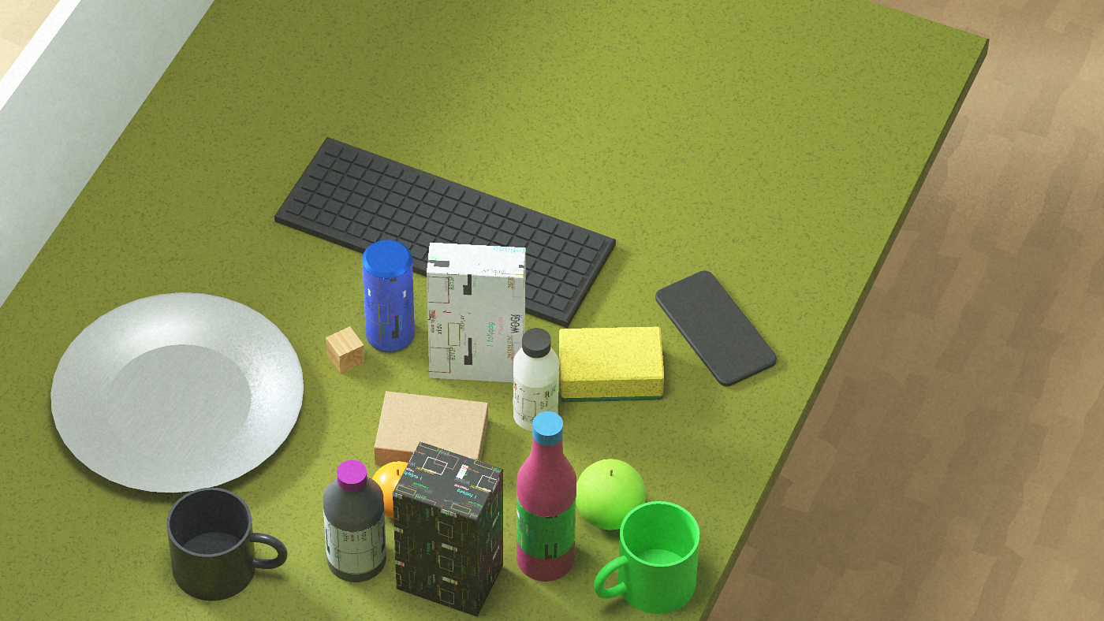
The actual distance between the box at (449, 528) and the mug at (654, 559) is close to 26 centimeters.
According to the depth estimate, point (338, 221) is 386 centimeters from the camera.
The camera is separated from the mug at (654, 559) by 359 centimeters.
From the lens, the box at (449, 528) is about 345 centimeters away.
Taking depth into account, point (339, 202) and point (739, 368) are 49 centimeters apart.
